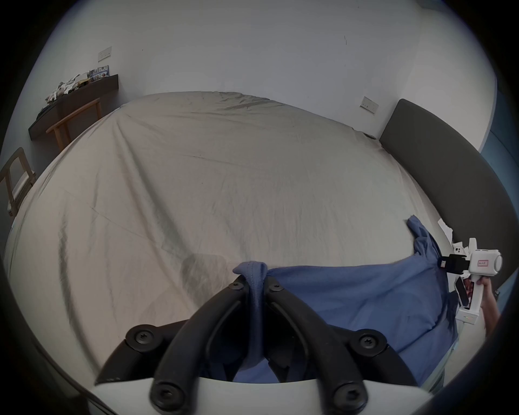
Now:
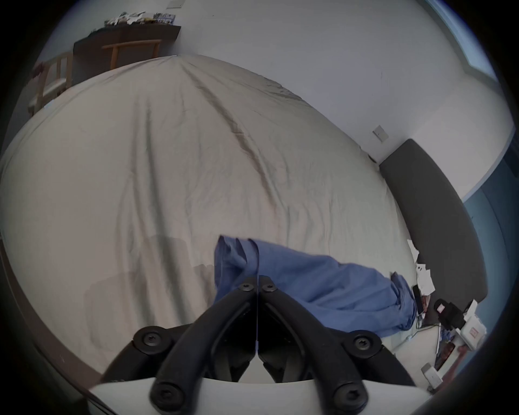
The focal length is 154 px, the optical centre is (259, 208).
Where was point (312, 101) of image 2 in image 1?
[283, 98]
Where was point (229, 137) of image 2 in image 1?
[144, 246]
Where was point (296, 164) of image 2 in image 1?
[267, 239]
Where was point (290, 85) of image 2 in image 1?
[251, 89]
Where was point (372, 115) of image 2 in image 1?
[353, 88]
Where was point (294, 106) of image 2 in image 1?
[260, 114]
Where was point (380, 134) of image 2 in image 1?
[369, 106]
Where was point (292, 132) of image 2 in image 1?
[256, 163]
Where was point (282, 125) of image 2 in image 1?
[238, 159]
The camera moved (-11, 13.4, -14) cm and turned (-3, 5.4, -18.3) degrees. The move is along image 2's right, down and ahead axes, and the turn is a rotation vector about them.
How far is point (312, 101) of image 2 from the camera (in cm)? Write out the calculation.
In image 1: (283, 98)
Lens distortion: too large to triangulate
Estimated depth ≈ 101.4 cm
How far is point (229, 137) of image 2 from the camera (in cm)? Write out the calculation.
In image 1: (144, 246)
Lens distortion: too large to triangulate
Estimated depth ≈ 28.6 cm
